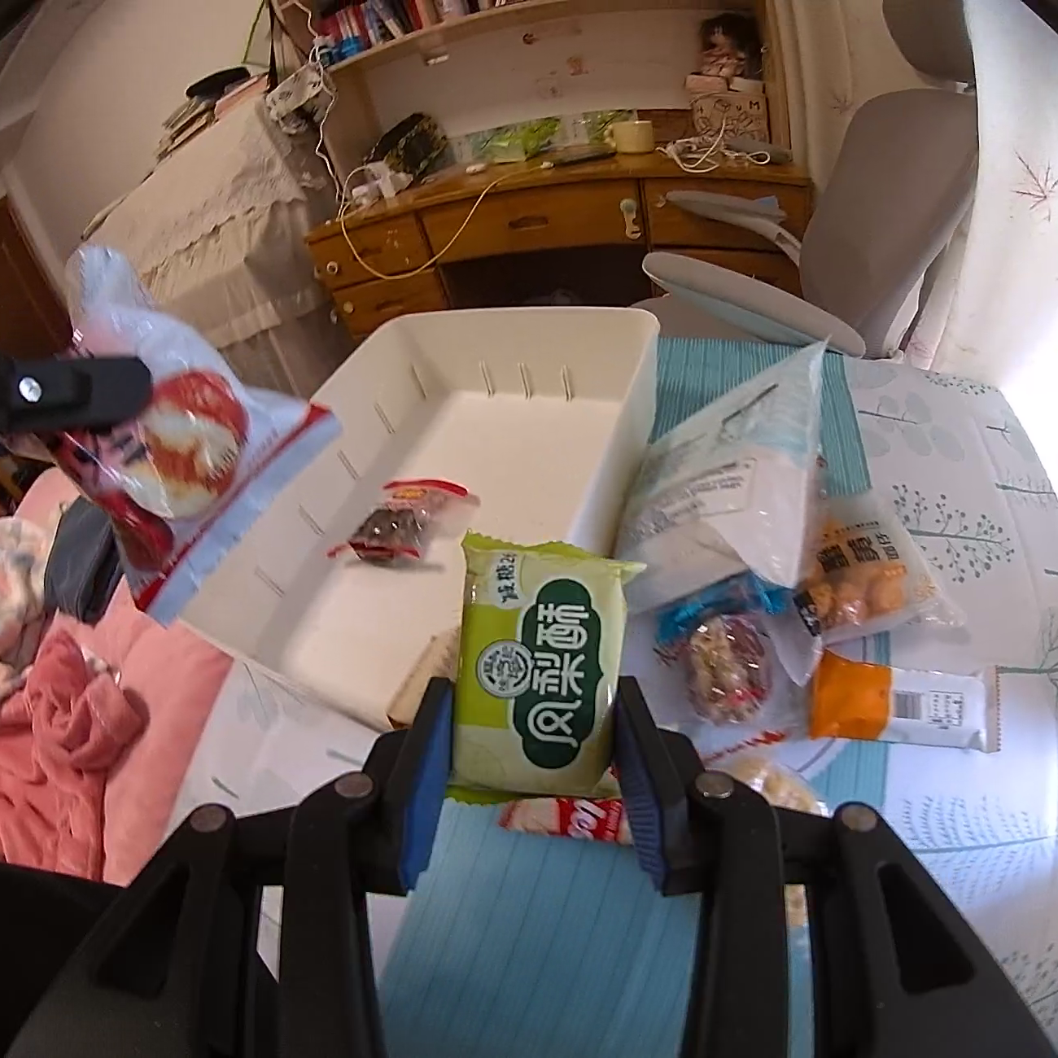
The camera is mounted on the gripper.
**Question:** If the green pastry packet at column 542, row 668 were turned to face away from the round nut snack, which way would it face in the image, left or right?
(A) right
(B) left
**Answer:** B

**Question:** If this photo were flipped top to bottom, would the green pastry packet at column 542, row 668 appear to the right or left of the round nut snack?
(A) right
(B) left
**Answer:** B

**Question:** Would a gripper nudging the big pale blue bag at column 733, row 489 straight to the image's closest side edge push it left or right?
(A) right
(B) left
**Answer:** A

